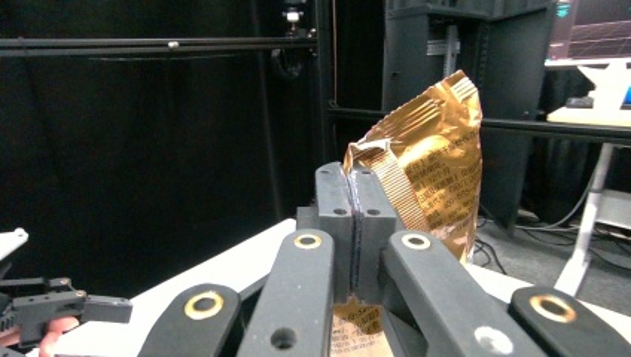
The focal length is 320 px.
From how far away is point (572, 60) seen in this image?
1.189 metres

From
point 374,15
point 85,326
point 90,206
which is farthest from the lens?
point 374,15

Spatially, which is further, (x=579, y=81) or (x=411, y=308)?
(x=579, y=81)

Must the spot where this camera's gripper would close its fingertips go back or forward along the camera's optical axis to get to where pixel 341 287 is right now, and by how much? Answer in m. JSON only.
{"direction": "back", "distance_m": 0.029}

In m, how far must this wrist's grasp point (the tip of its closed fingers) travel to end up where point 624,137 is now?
0.996

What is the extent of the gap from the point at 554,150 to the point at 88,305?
6.283 ft

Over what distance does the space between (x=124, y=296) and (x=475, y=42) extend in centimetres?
198.4

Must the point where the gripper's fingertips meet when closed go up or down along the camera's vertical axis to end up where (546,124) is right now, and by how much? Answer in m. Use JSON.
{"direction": "up", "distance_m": 0.158}

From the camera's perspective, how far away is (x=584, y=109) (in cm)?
104.4

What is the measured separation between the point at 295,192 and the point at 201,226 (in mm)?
501

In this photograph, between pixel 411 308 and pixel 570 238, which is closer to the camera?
pixel 411 308

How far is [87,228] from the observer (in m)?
0.999

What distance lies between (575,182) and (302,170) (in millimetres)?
1312

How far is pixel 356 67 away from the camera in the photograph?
141.1 centimetres

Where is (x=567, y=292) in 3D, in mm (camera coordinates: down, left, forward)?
(438, -968, 1229)

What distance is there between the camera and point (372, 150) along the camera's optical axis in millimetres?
126

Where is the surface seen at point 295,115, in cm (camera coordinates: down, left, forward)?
(-29.4, 9.1, 151.2)

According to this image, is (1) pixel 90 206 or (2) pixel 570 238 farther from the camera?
(2) pixel 570 238

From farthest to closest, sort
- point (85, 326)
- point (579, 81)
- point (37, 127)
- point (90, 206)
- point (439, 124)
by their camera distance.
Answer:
point (579, 81) → point (90, 206) → point (37, 127) → point (85, 326) → point (439, 124)

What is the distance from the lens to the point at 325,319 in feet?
0.171

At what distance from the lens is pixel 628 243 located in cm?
151.9

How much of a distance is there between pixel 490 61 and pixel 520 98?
1.216ft

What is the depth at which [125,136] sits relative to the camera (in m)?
1.030

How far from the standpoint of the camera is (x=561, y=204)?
160.4 centimetres

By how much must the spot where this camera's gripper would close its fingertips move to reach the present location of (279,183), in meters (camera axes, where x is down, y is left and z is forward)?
(0.020, 0.178, 1.420)

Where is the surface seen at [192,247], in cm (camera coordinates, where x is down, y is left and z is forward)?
(27.4, 48.0, 126.9)

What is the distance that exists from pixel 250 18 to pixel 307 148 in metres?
0.628
